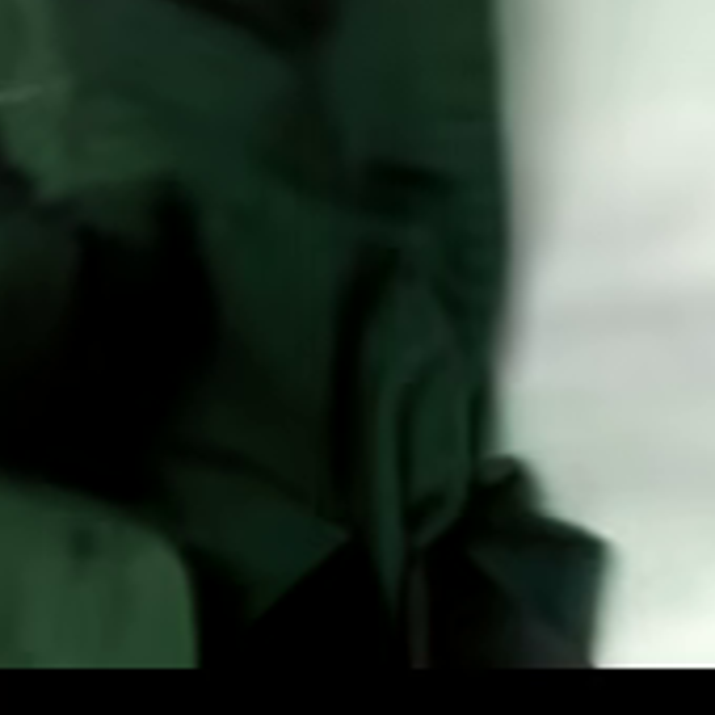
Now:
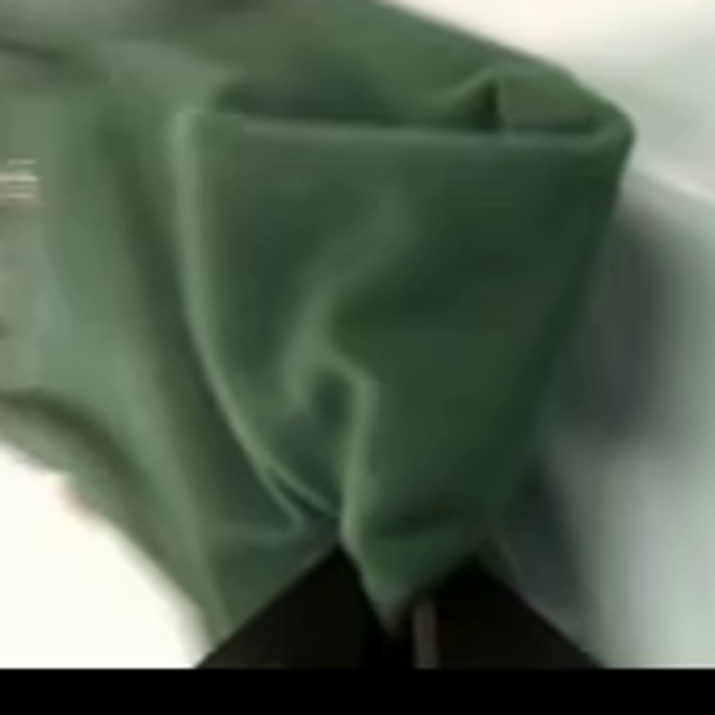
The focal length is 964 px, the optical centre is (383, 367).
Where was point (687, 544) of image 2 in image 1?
out of view
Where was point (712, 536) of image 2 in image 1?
out of view
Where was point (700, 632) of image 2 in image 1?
out of view
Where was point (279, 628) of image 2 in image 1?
on the gripper
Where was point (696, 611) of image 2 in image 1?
out of view
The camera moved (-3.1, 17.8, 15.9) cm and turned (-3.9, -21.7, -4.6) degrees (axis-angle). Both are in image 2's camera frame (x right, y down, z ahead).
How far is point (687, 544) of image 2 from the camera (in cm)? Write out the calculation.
In image 1: out of view, so can't triangulate
Depth: about 19.0 cm
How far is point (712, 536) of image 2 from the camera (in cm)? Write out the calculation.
In image 1: out of view, so can't triangulate
Depth: about 18.5 cm
